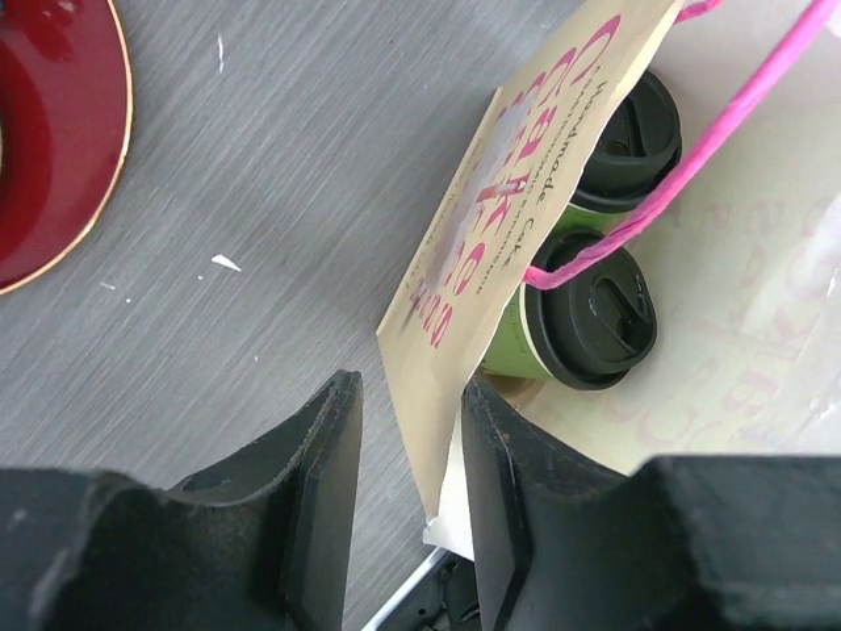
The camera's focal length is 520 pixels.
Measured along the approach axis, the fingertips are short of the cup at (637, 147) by 5.6 inches.
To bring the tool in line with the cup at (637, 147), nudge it right.
